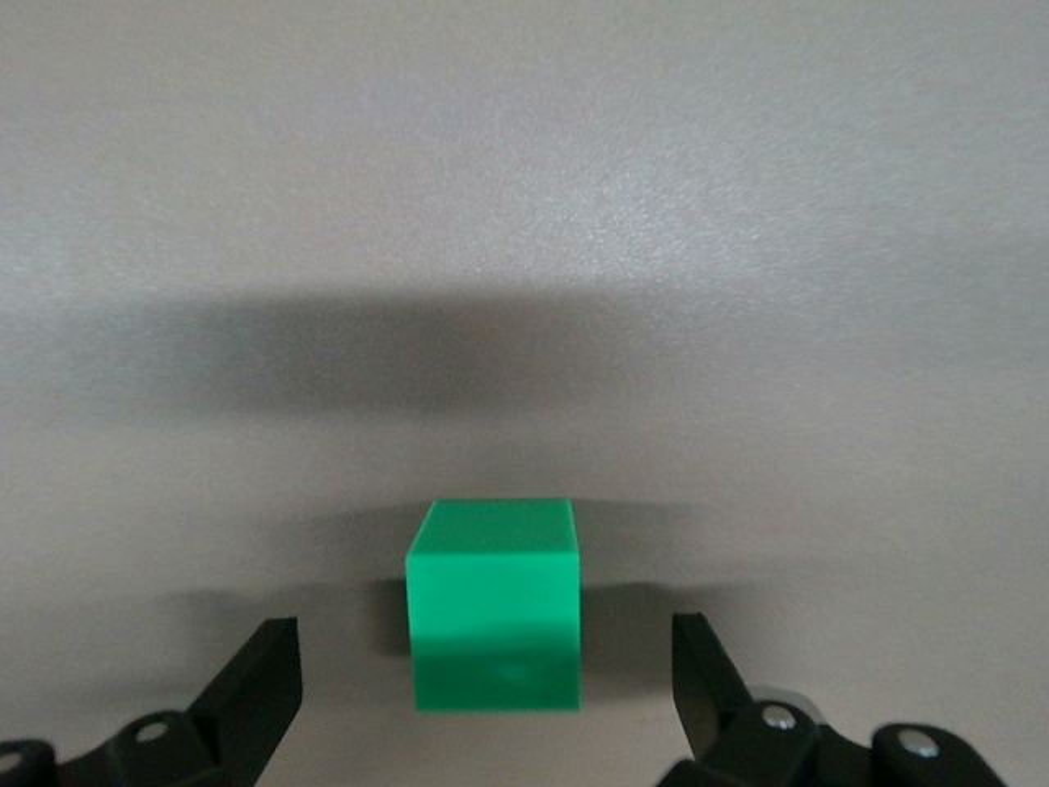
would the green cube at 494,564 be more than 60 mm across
nope
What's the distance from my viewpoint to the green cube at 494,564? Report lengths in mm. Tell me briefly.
The distance between the lens and the green cube at 494,564 is 129 mm.
